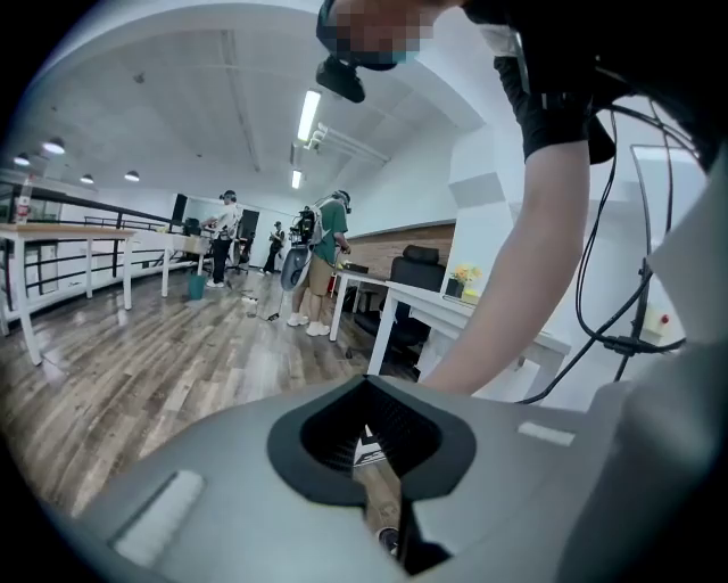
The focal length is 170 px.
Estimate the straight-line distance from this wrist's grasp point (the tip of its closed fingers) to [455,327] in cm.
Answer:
60.0

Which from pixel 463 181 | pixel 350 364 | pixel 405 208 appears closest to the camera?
pixel 463 181

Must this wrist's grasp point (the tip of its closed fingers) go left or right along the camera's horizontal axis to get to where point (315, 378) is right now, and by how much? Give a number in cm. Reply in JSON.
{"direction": "left", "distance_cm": 34.8}

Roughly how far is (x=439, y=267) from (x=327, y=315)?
67.96 inches

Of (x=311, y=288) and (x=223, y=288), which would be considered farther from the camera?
(x=223, y=288)

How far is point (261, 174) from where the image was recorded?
432.1 centimetres

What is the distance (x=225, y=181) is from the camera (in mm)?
3963

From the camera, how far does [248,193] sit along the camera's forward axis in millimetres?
4361

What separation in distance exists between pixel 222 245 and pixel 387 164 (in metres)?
3.149

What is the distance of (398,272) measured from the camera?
1.680 metres

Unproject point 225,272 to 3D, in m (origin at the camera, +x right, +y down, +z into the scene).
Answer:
(-3.422, -0.493, 3.645)

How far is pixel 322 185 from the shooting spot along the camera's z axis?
484.6 centimetres

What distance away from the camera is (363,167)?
3393mm

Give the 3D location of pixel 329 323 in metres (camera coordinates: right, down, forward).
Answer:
(-0.451, 0.419, 2.255)

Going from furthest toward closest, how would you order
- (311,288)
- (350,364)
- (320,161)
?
(320,161)
(311,288)
(350,364)

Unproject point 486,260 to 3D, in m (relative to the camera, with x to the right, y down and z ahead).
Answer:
(0.841, -0.221, 1.030)

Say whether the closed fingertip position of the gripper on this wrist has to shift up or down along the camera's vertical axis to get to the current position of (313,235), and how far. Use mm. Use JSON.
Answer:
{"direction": "up", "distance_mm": 586}

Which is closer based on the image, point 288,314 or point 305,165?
point 288,314

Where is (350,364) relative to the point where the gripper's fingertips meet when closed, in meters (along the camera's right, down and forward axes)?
(-0.114, 0.573, 1.319)

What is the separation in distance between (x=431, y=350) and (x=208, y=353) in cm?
170.1

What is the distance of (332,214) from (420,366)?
1.611 meters

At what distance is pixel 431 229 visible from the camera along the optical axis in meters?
1.792

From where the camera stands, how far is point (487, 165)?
2.862 feet

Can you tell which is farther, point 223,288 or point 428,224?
point 223,288

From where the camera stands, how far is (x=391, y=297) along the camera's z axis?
94.7 cm

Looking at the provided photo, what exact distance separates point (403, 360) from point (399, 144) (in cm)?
330.4

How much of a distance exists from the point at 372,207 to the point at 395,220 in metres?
0.908
